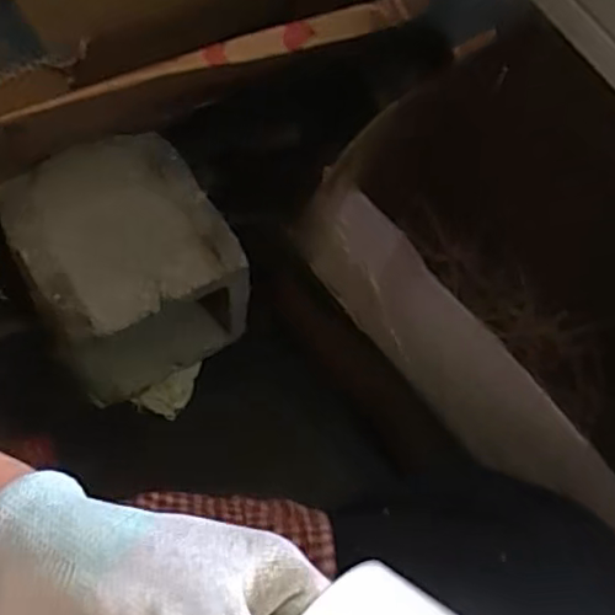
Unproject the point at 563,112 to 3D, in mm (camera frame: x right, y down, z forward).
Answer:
(241, -183, 712)

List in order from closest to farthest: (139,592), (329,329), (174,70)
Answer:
(139,592) → (174,70) → (329,329)

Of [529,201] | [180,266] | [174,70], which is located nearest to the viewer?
[174,70]

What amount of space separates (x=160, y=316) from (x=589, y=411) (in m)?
0.48

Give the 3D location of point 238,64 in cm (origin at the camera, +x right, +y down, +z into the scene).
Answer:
(-5.7, -20.0, 61.9)

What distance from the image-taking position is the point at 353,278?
25.89 inches

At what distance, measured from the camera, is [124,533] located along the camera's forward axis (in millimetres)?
248

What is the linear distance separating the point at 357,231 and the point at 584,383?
370 millimetres

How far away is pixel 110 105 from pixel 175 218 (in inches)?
6.27

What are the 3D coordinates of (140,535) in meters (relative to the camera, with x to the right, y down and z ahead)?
(-0.054, 0.074, 0.247)

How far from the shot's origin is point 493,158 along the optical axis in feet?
2.58

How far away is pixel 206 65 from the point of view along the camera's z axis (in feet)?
1.96

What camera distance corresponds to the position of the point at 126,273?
0.72 metres

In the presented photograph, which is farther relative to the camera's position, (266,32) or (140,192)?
(140,192)

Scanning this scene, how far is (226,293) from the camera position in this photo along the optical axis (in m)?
0.76

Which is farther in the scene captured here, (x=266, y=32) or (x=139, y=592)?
(x=266, y=32)

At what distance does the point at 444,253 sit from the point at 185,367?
33.2cm

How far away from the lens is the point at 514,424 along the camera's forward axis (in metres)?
0.59

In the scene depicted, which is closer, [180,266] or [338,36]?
[338,36]

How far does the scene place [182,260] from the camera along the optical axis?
73.0 centimetres

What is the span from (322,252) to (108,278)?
206 millimetres

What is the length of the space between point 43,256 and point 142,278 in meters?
0.09

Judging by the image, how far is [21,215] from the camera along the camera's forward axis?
729 mm
